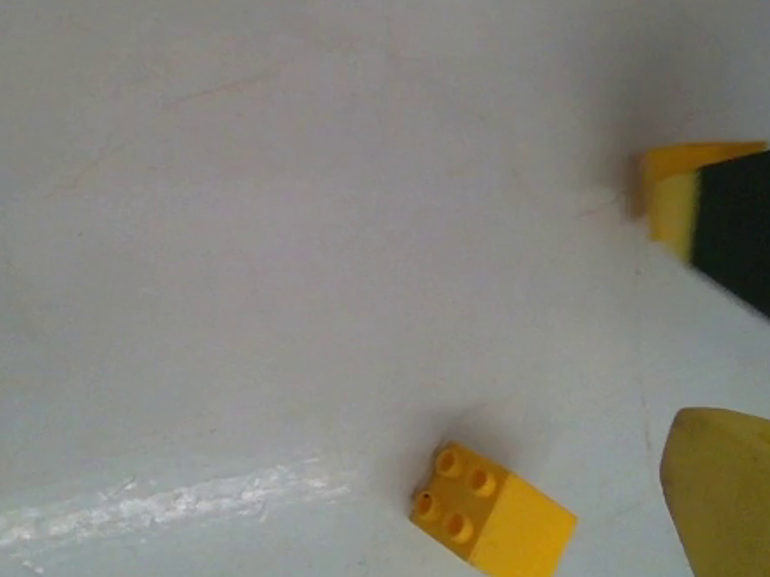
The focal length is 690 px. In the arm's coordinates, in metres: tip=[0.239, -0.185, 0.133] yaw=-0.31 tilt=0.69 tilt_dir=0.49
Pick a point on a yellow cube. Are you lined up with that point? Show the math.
Yellow cube: at (483, 511)
Spot straight below the gripper: (114, 325)
Offset right in the image ~ 0.109 m
Offset up in the image ~ -0.066 m
Image right, in the arm's axes = (cos(yaw), sin(yaw)) = (cos(-0.31), sin(-0.31)) = (0.952, -0.305)
Image up, in the arm's axes = (-sin(yaw), cos(yaw)) = (0.305, 0.952)
Move = offset right * image right + offset up * image up = 0.109 * (0.952, -0.305) + (-0.066) * (0.305, 0.952) = (0.084, -0.096) m
New position = tip + move = (0.239, -0.185) + (0.084, -0.096) = (0.323, -0.281) m
Distance to move = sqrt(0.084**2 + (-0.096)**2) = 0.128 m
Lined up (within 0.02 m)? 0.128 >= 0.02, so no
